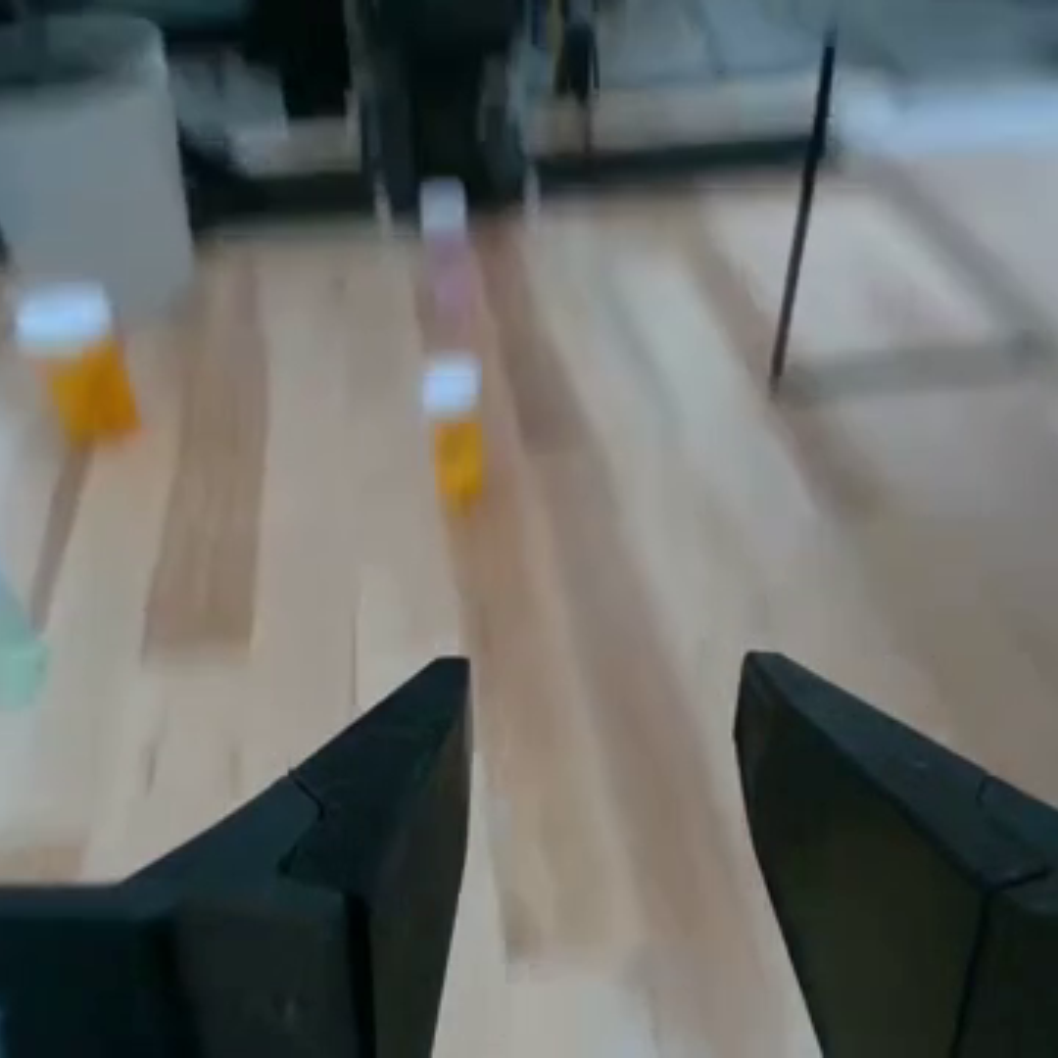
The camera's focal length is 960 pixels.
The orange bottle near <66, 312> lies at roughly 473 millimeters from the camera.
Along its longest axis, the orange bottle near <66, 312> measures 79 millimeters.
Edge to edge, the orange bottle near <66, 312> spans 38 millimeters.
